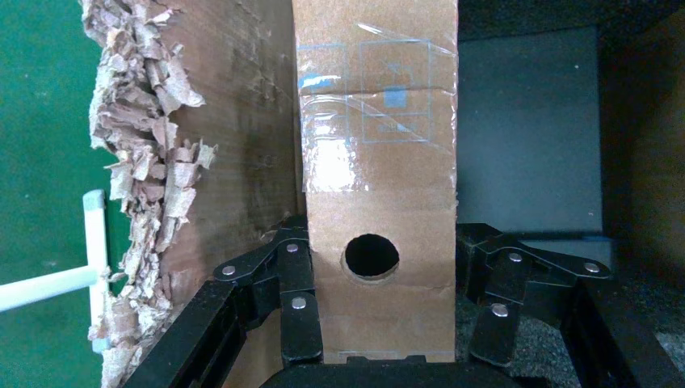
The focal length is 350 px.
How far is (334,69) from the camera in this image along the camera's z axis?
4.73 inches

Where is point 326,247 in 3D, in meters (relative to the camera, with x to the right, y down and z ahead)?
(-0.006, 0.018, 0.131)

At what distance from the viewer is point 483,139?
33.1 cm

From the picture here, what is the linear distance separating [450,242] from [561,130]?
260 millimetres

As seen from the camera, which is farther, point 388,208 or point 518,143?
point 518,143

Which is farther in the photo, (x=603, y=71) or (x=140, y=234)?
(x=603, y=71)

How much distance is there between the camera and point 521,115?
32.3 centimetres

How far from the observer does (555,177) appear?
12.66 inches

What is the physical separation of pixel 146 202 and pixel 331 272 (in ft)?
0.231

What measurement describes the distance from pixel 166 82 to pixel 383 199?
0.298ft

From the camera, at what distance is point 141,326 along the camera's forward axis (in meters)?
0.121

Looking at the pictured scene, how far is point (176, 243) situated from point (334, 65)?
8.7 cm

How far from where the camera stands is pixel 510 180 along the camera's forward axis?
329 millimetres

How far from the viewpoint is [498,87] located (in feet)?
1.064

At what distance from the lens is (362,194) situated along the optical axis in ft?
0.415

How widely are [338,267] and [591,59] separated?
320 millimetres

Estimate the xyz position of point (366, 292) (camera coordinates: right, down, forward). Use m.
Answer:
(0.009, 0.035, 0.133)

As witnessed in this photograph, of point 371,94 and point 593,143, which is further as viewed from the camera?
point 593,143

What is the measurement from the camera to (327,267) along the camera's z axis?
13.2 centimetres

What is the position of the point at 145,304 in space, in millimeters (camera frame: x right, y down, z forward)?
(-68, 37, 120)

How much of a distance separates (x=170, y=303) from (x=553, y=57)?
35.4 centimetres
